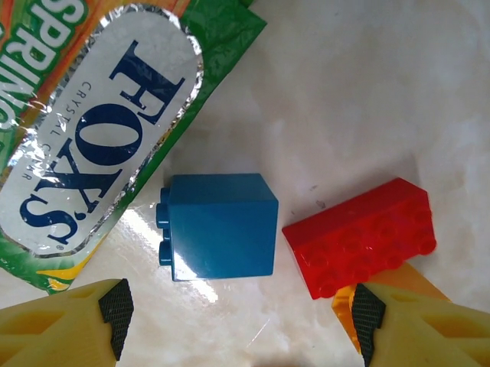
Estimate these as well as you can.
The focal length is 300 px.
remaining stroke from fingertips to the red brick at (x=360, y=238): 1.5 inches
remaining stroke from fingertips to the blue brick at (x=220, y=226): 0.7 inches
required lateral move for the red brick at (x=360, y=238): right
